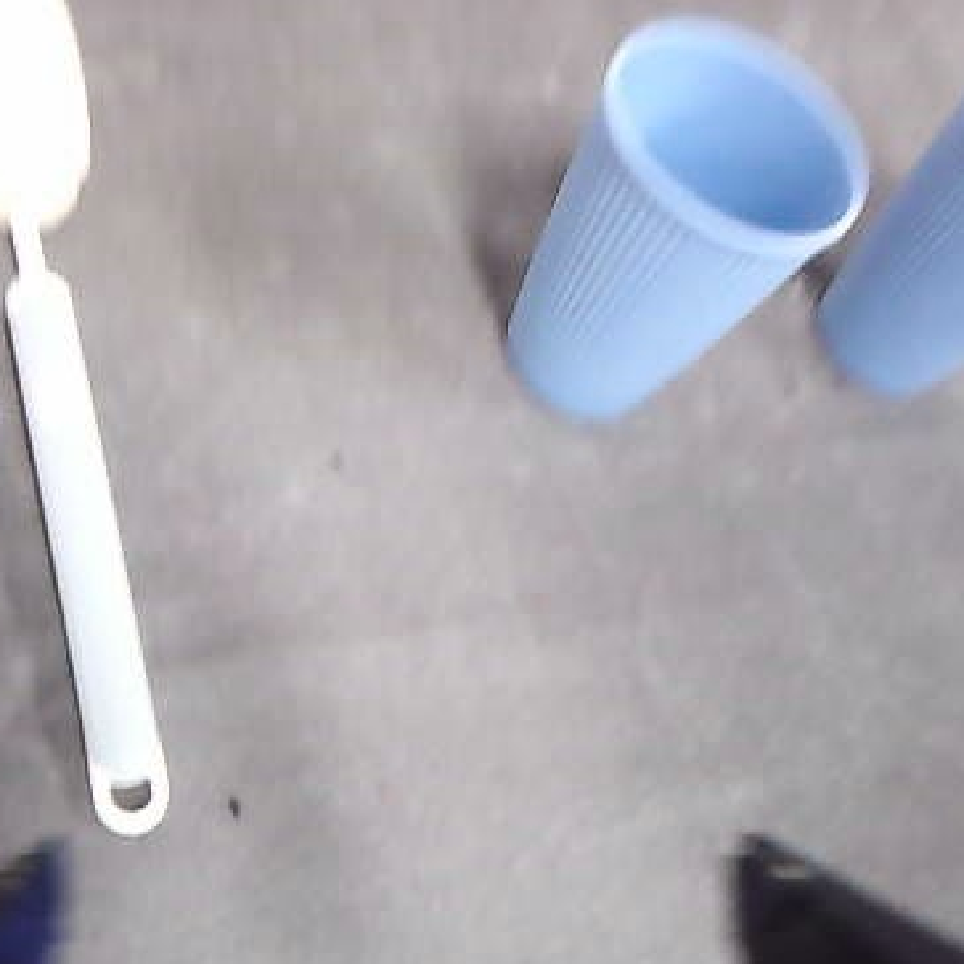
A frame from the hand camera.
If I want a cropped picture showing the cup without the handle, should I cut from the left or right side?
left
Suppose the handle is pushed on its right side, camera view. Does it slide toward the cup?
no
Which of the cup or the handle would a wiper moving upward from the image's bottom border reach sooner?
the handle
